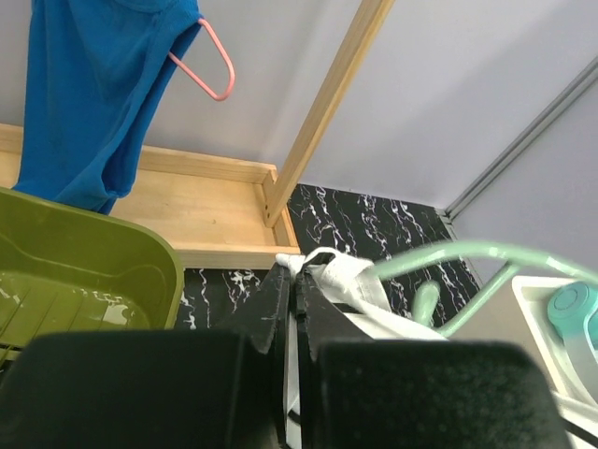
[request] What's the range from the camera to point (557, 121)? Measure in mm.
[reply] 845 mm
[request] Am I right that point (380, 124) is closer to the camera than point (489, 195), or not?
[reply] yes
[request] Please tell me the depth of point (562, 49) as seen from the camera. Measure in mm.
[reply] 740 mm
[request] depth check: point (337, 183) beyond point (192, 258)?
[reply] yes
